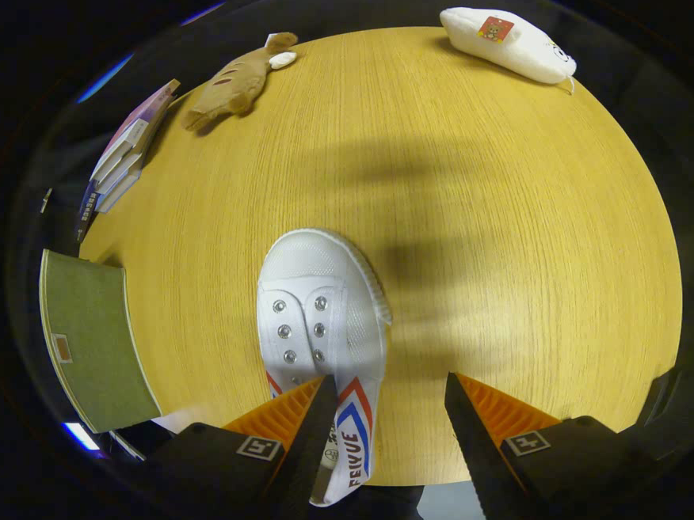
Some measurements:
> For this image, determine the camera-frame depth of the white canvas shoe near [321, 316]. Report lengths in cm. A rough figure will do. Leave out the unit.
16
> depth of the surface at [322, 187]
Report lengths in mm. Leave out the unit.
231
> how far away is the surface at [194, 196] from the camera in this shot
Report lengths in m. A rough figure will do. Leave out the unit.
0.29
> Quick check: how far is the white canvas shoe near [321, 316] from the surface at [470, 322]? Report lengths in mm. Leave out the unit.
109
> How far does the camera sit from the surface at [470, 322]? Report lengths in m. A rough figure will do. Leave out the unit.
0.17
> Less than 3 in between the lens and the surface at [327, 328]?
nope
